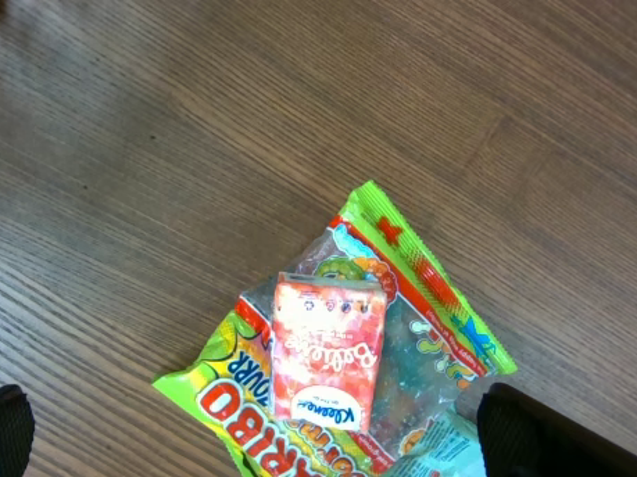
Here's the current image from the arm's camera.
To get the Haribo bag at x=301, y=459 to the pink packet at x=329, y=312, which way does it have to go in the frame: down or up?
a. down
b. up
=> b
Is the pink packet at x=329, y=312 too wide to go between the gripper's fingers at their full opening of 0.08 m?
a. Yes
b. No
=> b
